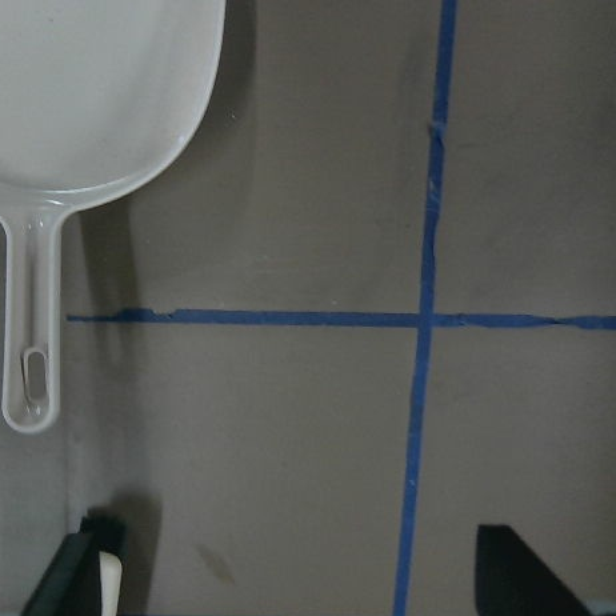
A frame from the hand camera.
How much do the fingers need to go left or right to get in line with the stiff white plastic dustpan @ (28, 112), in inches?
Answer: Left by 6.2in.
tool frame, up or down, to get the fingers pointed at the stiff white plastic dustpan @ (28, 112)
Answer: Up.
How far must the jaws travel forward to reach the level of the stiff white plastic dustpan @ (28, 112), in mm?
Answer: About 288mm.
